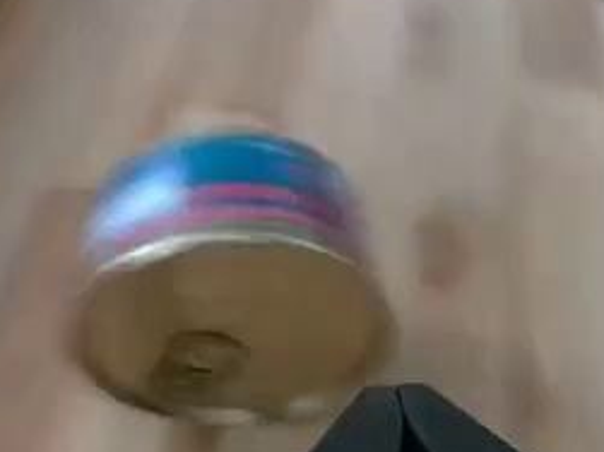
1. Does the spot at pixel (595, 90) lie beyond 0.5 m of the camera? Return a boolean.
False
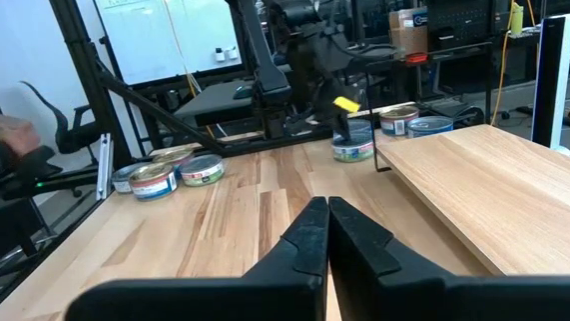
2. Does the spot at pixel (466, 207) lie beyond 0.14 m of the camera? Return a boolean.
True
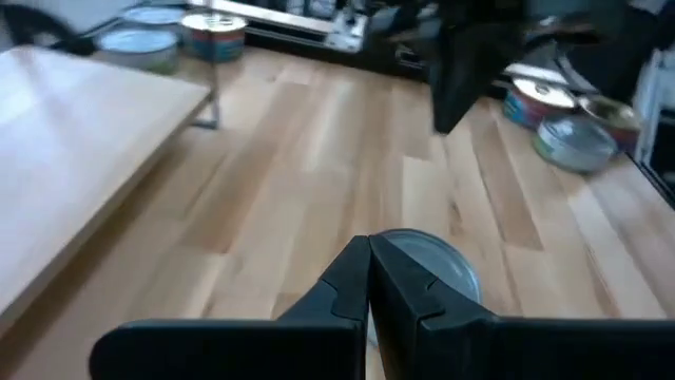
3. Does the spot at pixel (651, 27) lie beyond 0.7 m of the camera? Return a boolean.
False
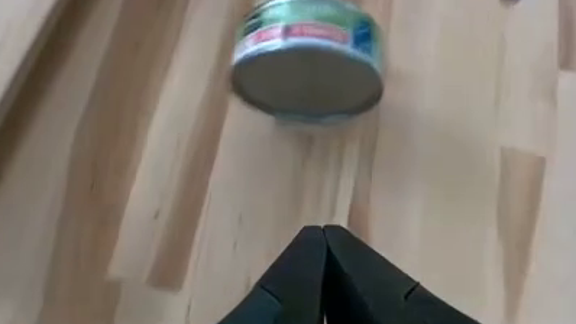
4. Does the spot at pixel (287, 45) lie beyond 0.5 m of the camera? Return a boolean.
False
